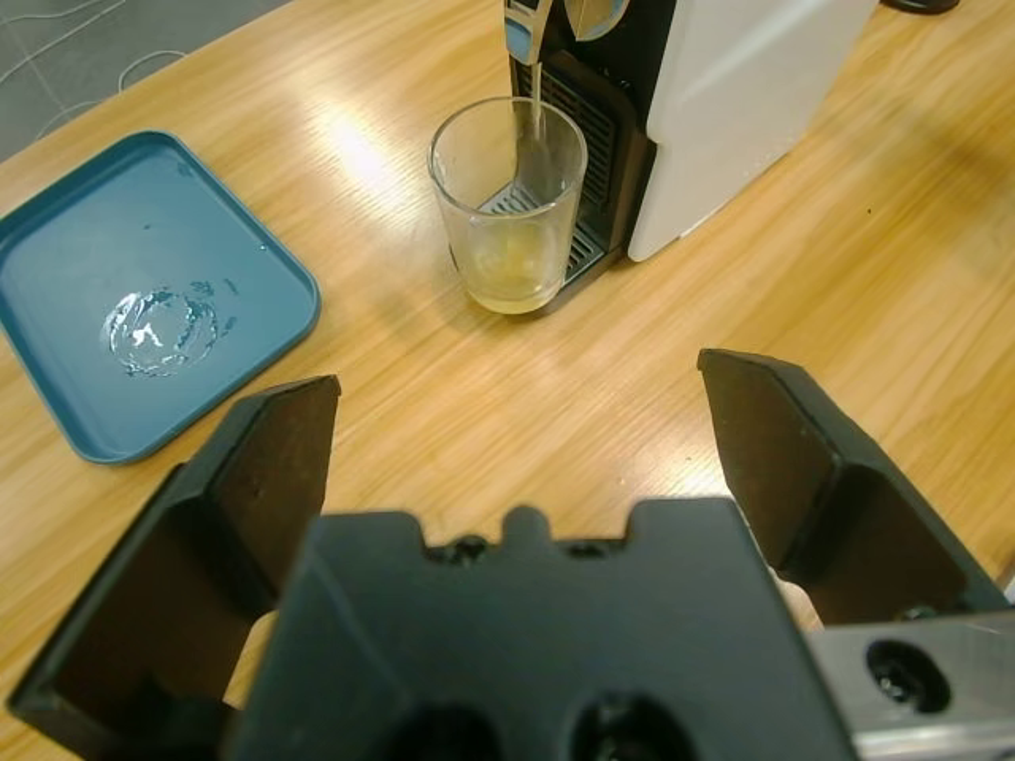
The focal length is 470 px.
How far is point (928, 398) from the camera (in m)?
0.28
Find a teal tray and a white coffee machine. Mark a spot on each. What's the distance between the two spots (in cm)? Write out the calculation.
Teal tray: at (95, 270), depth: about 32.0 cm
White coffee machine: at (746, 94), depth: about 23.5 cm
Gap across the image: about 41.1 cm
Depth gap = 32.0 - 23.5 = 8.5 cm
Total distance = sqrt(gap across the image^2 + depth gap^2) = sqrt(41.1^2 + 8.5^2) = 42.0 cm
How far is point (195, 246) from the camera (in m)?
0.33
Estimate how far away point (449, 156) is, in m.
0.23
